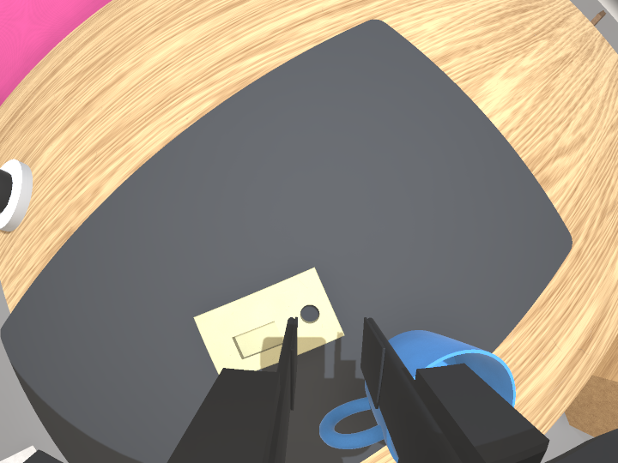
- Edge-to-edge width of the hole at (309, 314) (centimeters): 1.4
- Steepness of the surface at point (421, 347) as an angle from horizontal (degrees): 89
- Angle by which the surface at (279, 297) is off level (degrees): 0
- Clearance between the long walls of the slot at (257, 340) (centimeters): 1.9
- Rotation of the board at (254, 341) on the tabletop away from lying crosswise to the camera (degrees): 24
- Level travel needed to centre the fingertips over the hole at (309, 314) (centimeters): 1.0
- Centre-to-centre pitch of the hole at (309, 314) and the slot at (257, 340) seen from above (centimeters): 4.4
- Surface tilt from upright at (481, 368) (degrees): 1
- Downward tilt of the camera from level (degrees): 81
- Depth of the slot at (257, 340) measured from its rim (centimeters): 0.7
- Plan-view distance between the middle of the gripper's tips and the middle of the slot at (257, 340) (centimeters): 5.1
